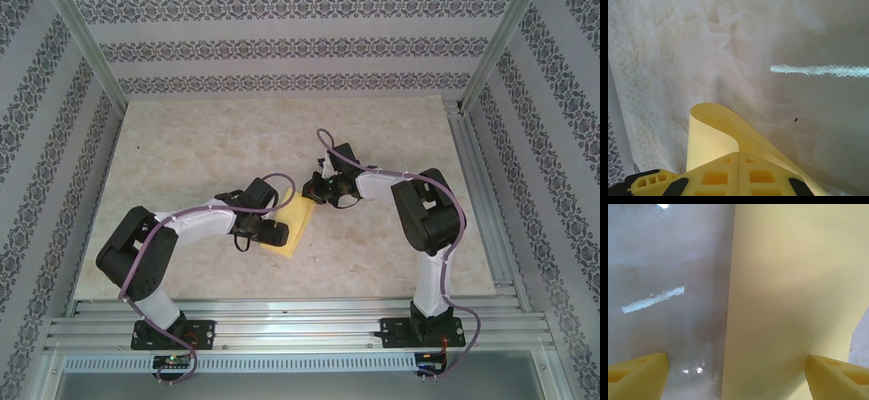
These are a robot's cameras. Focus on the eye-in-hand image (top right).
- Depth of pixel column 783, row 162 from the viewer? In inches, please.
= 3.6
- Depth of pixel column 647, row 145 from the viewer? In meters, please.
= 0.355
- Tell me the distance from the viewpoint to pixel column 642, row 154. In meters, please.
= 0.422
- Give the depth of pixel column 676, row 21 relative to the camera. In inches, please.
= 5.8
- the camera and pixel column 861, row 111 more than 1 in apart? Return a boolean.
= true
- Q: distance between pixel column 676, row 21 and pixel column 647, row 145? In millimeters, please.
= 308
